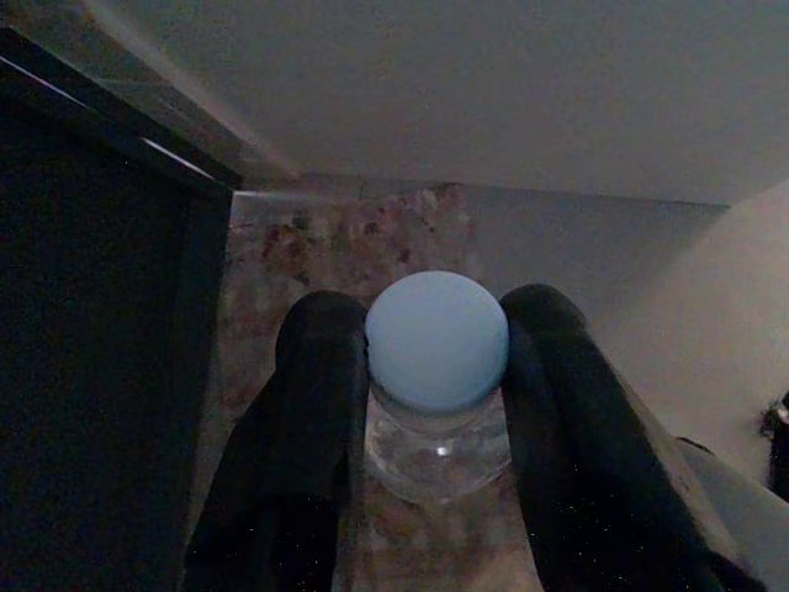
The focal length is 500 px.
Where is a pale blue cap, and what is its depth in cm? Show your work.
Pixel: (435, 339)
Opposite edges: (436, 271), (436, 411)
Size in pixels = 411 - 271 = 140 px
True size ~ 2.6 cm
Distance = focal length * true size / size in pixels = 500 * 2.6 / 140 = 9.3 cm
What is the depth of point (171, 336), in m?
0.644
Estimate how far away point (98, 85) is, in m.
0.444
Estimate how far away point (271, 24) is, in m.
0.328
